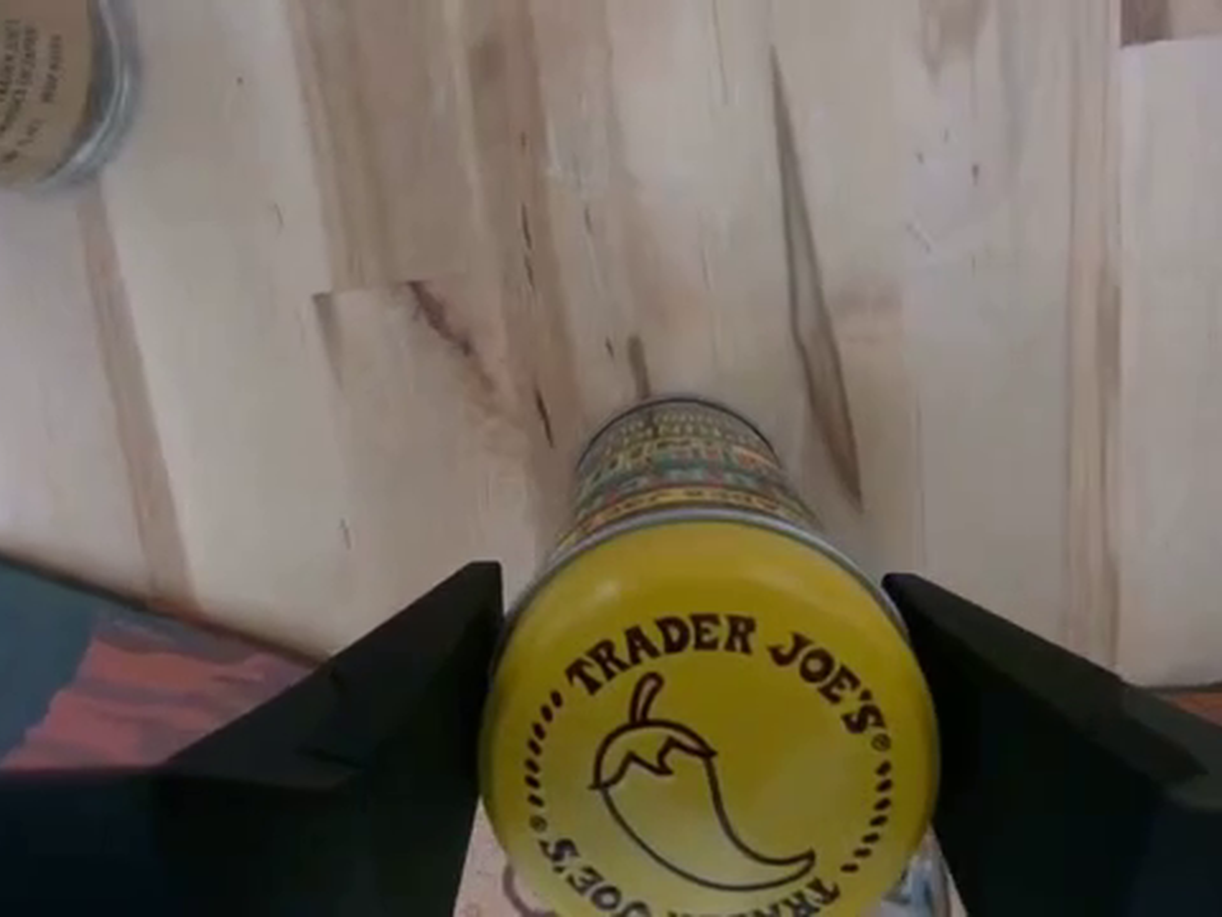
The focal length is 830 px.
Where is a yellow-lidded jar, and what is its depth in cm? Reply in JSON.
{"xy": [711, 729], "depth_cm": 8.2}
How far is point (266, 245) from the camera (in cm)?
18.5
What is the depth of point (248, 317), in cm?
18.9
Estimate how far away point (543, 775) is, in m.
0.08
